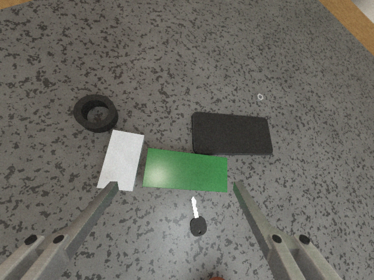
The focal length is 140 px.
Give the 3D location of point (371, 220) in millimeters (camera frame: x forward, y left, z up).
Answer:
(282, -367, -160)

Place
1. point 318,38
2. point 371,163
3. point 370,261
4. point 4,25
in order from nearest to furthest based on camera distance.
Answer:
1. point 4,25
2. point 370,261
3. point 371,163
4. point 318,38

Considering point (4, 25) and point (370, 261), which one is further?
point (370, 261)

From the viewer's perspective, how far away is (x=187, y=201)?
8.08 inches

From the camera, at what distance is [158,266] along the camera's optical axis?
0.177m

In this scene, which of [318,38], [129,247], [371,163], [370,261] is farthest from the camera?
[318,38]

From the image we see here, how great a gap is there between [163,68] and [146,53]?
0.041 m

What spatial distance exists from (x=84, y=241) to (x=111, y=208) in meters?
0.042

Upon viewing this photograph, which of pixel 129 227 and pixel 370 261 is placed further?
pixel 370 261

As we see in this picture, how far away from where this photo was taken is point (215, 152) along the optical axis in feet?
0.743

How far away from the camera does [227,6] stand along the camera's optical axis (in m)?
0.339

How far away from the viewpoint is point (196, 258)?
189 mm

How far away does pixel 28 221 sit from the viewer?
15.8 centimetres

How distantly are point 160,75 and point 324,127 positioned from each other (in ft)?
1.204

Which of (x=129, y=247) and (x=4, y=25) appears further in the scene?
(x=4, y=25)

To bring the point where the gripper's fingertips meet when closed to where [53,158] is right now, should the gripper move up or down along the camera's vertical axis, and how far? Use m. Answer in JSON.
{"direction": "up", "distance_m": 0.019}

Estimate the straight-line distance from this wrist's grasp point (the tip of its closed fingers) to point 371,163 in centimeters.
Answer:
47.4

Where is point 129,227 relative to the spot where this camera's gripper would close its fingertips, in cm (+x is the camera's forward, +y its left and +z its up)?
(4.8, 6.2, -6.9)

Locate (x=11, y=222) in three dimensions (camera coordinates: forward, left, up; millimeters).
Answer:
(155, 191, -90)

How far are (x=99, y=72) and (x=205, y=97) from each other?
0.573ft

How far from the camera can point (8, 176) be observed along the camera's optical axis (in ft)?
0.537

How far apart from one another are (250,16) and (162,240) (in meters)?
0.504

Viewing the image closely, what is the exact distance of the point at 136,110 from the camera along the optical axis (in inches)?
8.67

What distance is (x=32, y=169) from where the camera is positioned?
171 millimetres

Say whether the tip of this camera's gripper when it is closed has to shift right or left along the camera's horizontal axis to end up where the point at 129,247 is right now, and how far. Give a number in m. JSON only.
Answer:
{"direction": "left", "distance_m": 0.061}

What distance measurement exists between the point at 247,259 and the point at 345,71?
21.30 inches

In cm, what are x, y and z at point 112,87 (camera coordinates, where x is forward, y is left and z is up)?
(22.1, 11.5, 8.2)
